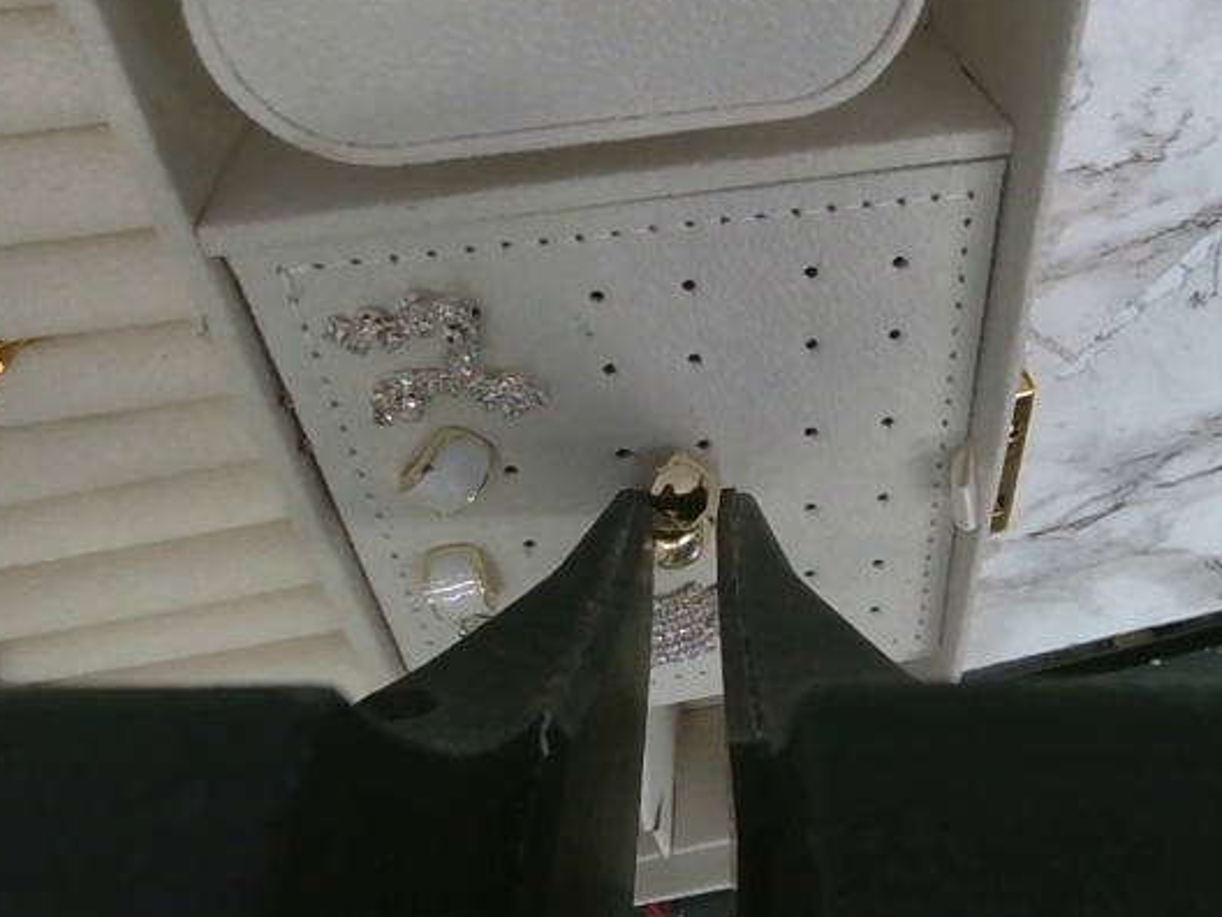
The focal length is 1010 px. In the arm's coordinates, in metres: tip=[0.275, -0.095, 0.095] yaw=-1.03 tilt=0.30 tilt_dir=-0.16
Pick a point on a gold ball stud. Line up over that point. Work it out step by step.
Gold ball stud: at (679, 482)
Going straight down, the gripper lands at: (622, 241)
Gap right in the image: about 0.000 m
Gap up in the image: about 0.001 m
Image right, in the arm's axes = (cos(yaw), sin(yaw)) = (cos(-1.03), sin(-1.03)) = (0.515, -0.857)
Image up, in the arm's axes = (-sin(yaw), cos(yaw)) = (0.857, 0.515)
Move = gap right * image right + gap up * image up = 0.000 * (0.515, -0.857) + 0.001 * (0.857, 0.515) = (0.001, 0.001) m
Goal = tip + move = (0.275, -0.095) + (0.001, 0.001) = (0.276, -0.094) m
Length of the move = sqrt(0.001^2 + 0.001^2) = 0.001 m
Lined up already (within 0.02 m)? 0.001 < 0.02, so yes
